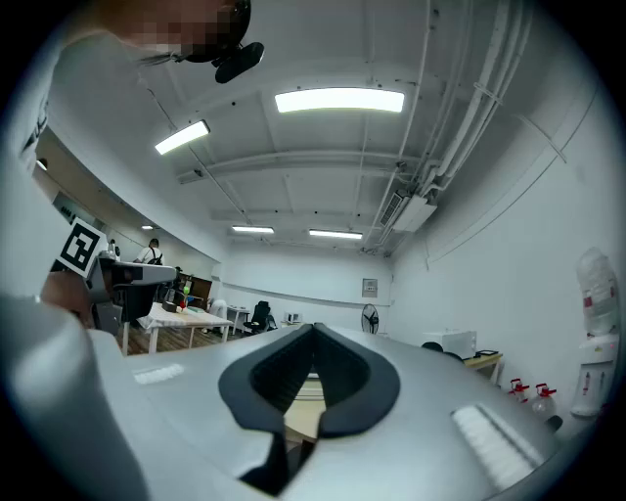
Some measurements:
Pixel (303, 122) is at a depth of one hundred eighty-one centimetres.
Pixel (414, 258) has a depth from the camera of three hundred eleven centimetres.
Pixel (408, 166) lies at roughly two hundred nine centimetres from the camera.
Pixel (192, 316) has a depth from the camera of one hundred forty-seven centimetres.
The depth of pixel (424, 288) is two hundred fifty-four centimetres.
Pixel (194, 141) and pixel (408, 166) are four hundred two centimetres apart.
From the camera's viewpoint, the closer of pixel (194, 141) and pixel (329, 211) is pixel (194, 141).
